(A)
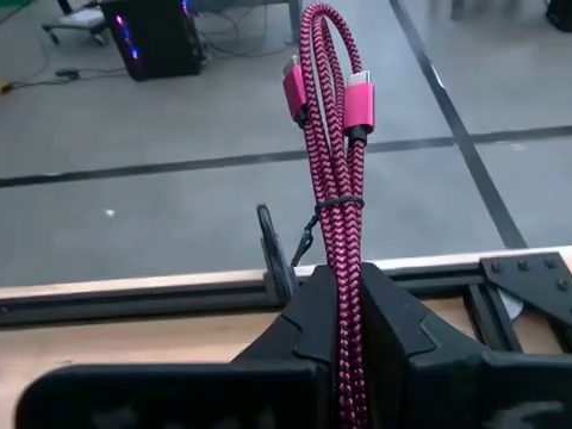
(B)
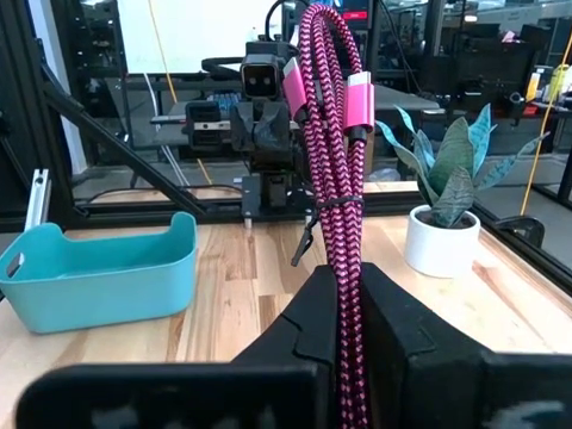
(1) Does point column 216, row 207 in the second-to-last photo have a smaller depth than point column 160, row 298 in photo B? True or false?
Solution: False
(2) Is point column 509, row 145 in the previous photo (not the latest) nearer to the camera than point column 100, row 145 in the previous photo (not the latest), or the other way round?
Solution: Point column 509, row 145 in the previous photo (not the latest)
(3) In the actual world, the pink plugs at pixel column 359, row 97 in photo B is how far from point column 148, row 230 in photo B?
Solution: 0.61m
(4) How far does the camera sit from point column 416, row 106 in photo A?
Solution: 1.90m
